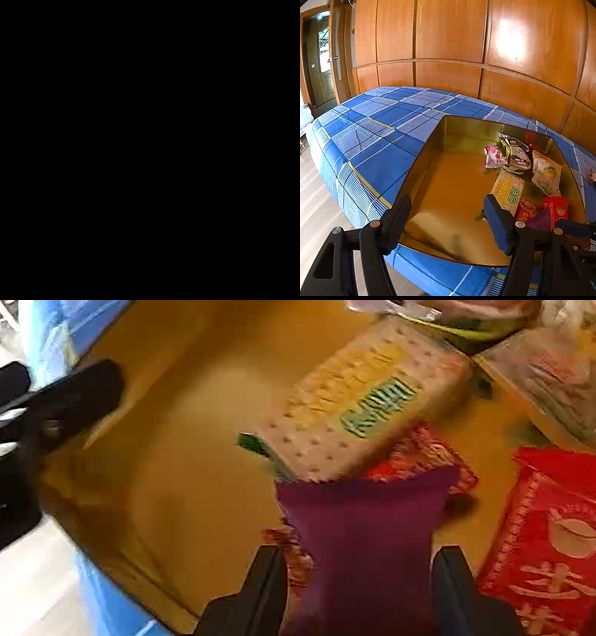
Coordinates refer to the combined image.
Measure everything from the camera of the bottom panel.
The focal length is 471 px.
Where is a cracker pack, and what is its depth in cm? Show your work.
Location: (369, 396)
Edge pixels: (274, 465), (444, 341)
Size in pixels = sqrt((444 - 274)^2 + (465 - 341)^2) = 210 px
Real size ≈ 9.2 cm
Distance from the camera = focal length * real size / size in pixels = 471 * 9.2 / 210 = 20.6 cm
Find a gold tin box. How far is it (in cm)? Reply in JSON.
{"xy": [186, 312], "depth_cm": 27.7}
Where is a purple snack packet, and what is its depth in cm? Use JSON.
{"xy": [369, 557], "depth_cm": 13.9}
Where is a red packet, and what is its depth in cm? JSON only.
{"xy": [575, 550], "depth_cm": 13.5}
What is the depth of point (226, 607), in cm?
8.8
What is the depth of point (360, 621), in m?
0.14
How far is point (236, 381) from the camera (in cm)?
25.6
